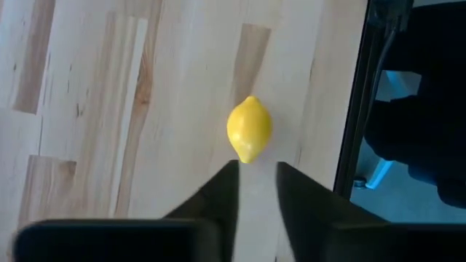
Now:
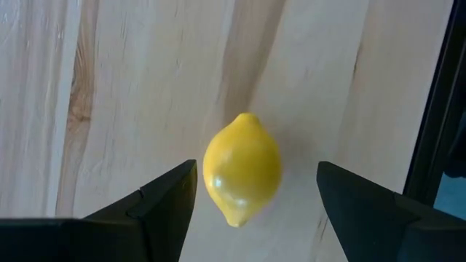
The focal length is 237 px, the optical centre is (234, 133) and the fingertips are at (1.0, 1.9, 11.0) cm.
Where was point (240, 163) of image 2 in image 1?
[249, 124]
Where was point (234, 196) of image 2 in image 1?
[246, 143]
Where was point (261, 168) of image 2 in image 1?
[261, 126]
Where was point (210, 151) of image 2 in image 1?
[231, 119]
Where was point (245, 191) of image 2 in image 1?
[252, 140]
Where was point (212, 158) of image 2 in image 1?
[232, 122]
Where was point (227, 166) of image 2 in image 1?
[242, 126]
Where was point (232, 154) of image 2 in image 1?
[244, 119]
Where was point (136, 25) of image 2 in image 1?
[179, 44]
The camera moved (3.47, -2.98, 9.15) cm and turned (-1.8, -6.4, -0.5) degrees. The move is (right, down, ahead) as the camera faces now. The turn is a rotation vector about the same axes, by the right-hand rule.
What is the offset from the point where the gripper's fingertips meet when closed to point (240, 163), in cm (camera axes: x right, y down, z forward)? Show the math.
Same point in image 1: (249, 124)
Lens distortion: small
Corrected for the turn = (249, 124) rotated by (1.8, 6.4, 0.5) degrees = (276, 117)
Parallax in y = 117 - 163 = -46 px
Pixels from centre = 117 - 133 = -16 px
Depth = (focal length × move down - pixels from centre × move ahead) / parallax = (237 × (-2.98) - (-16) × 9.15) / (-46) = (-706.26 - (-146.4)) / (-46) = -559.86 / (-46) = 12.2 cm
Right of the camera = (x - centre x) × depth / focal length = (240 - 234) × 12.2 / 237 = 0.3 cm
Down from the camera = (y - centre y) × depth / focal length = (163 - 133) × 12.2 / 237 = 1.5 cm
Offset = (right, down, depth) - fingertips = (0.3, 1.5, 12.2) - (1.0, 1.9, 11.0) = (-0.7, -0.4, 1.2) cm
Would closing now pinch that exact spot? maybe
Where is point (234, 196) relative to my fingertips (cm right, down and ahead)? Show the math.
Same point in image 1: (246, 143)
Lens distortion: small
Corrected for the turn = (246, 143) rotated by (1.8, 6.4, 0.5) degrees = (273, 136)
Parallax in y = 136 - 196 = -60 px
Pixels from centre = 136 - 133 = 3 px
Depth = (focal length × move down - pixels from centre × move ahead) / parallax = (237 × (-2.98) - 3 × 9.15) / (-60) = (-706.26 - 27.45) / (-60) = -733.71 / (-60) = 12.2 cm
Right of the camera = (x - centre x) × depth / focal length = (234 - 234) × 12.2 / 237 = 0.0 cm
Down from the camera = (y - centre y) × depth / focal length = (196 - 133) × 12.2 / 237 = 3.2 cm
Offset = (right, down, depth) - fingertips = (0.0, 3.2, 12.2) - (1.0, 1.9, 11.0) = (-1.0, 1.3, 1.2) cm
Would closing now pinch that exact spot? maybe
